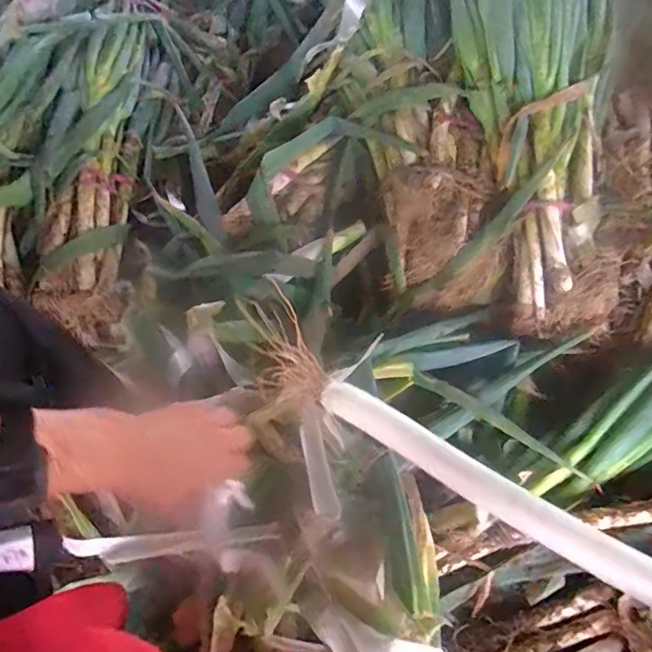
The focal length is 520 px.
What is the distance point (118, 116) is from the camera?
3.351 ft

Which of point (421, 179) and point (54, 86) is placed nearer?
point (421, 179)

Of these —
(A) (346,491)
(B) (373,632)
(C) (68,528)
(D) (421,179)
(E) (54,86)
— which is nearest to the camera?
(C) (68,528)

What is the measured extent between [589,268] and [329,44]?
0.666m

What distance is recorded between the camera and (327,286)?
32.71 inches

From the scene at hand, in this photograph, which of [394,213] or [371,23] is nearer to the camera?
[394,213]

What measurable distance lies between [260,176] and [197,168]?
212 mm

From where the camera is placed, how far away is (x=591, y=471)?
71.3cm

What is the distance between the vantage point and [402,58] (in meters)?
0.946

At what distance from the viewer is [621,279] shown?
2.768 ft

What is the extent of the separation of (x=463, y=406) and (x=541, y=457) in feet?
0.442

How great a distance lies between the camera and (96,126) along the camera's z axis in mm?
1000

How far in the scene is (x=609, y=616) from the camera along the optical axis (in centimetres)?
66.6

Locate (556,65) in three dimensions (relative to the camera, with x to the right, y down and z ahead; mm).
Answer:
(364, -411, 829)

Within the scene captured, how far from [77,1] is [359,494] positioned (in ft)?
3.590

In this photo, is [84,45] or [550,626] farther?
[84,45]

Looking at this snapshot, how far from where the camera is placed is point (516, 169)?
2.790 ft

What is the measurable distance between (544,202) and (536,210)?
19 mm

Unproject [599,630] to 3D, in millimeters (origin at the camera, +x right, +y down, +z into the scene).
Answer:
(345, 384, 660)

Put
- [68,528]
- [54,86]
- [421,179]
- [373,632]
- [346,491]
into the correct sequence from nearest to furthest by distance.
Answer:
[68,528], [373,632], [346,491], [421,179], [54,86]

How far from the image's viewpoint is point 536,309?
83.4 centimetres

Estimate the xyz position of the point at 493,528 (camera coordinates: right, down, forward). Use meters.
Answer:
(0.219, 0.265, 0.684)

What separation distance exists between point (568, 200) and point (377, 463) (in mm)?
546
